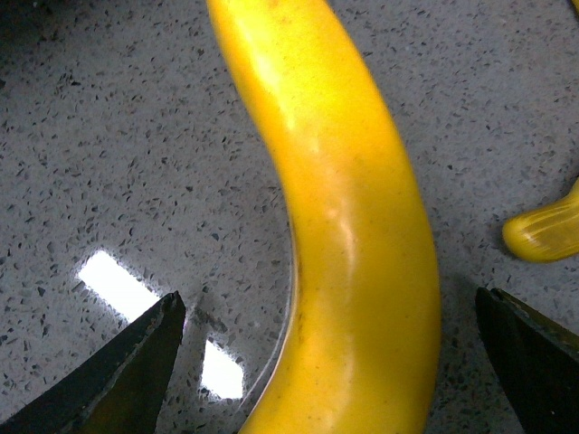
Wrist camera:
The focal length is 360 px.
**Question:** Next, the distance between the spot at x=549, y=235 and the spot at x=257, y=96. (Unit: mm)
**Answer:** 96

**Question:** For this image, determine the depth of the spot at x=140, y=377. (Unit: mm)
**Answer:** 76

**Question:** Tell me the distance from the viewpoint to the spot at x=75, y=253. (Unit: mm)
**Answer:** 118

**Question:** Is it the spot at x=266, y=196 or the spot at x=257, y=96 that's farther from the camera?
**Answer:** spot at x=266, y=196

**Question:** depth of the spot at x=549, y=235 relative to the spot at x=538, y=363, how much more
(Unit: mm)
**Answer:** 31

